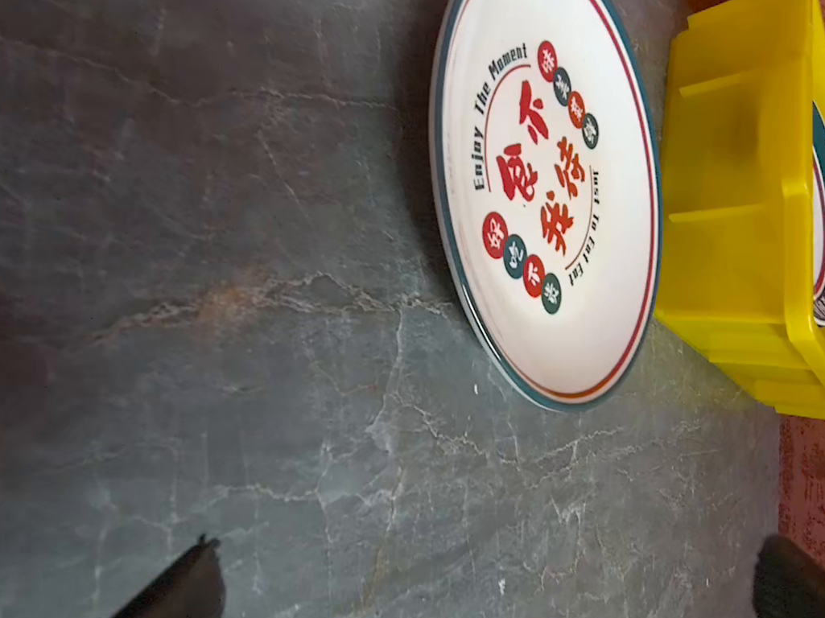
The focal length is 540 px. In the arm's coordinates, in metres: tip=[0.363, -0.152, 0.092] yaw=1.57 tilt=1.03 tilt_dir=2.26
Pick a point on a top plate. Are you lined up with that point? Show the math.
Top plate: at (540, 120)
Going straight down, the gripper lands at: (236, 491)
Gap right in the image ≈ 0.139 m
Gap up in the image ≈ 0.133 m
Image right, in the arm's axes = (cos(yaw), sin(yaw)) = (cos(1.57), sin(1.57)) = (0.001, 1.000)
Image up, in the arm's axes = (-sin(yaw), cos(yaw)) = (-1.000, 0.001)
Move = gap right * image right + gap up * image up = 0.139 * (0.001, 1.000) + 0.133 * (-1.000, 0.001) = (-0.133, 0.139) m
Target = tip + move = (0.363, -0.152) + (-0.133, 0.139) = (0.230, -0.013) m
Distance to move = sqrt((-0.133)^2 + 0.139^2) = 0.192 m
Lined up (within 0.02 m)? 0.192 >= 0.02, so no
